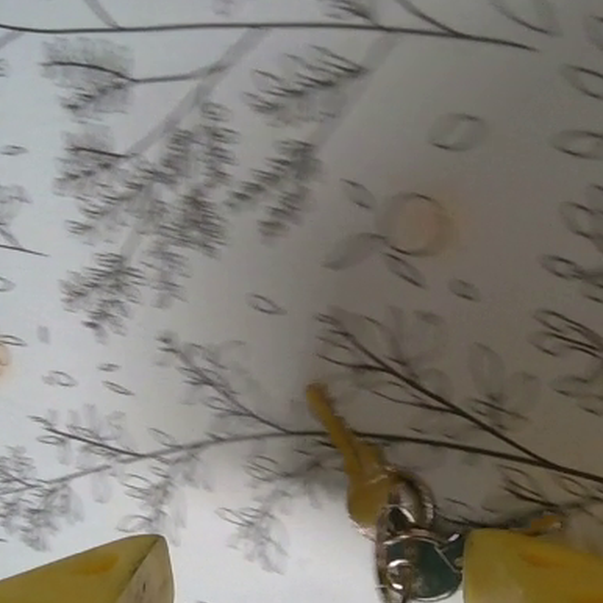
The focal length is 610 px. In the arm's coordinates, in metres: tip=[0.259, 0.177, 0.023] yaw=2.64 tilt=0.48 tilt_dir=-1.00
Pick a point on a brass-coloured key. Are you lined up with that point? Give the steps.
Brass-coloured key: pixel (344, 446)
Where the gripper would land: (346, 522)
Error right in the image ~ 0.000 m
Error up in the image ~ 0.014 m
Image right, in the arm's axes = (cos(yaw), sin(yaw)) = (cos(2.64), sin(2.64)) = (-0.877, 0.481)
Image up, in the arm's axes = (-sin(yaw), cos(yaw)) = (-0.481, -0.877)
Move = error right * image right + error up * image up = 0.000 * (-0.877, 0.481) + 0.014 * (-0.481, -0.877) = (-0.007, -0.012) m
Target = tip + move = (0.259, 0.177) + (-0.007, -0.012) = (0.252, 0.165) m
Distance to move = sqrt((-0.007)**2 + (-0.012)**2) = 0.014 m
Lined up (within 0.02 m)? 0.014 < 0.02, so yes
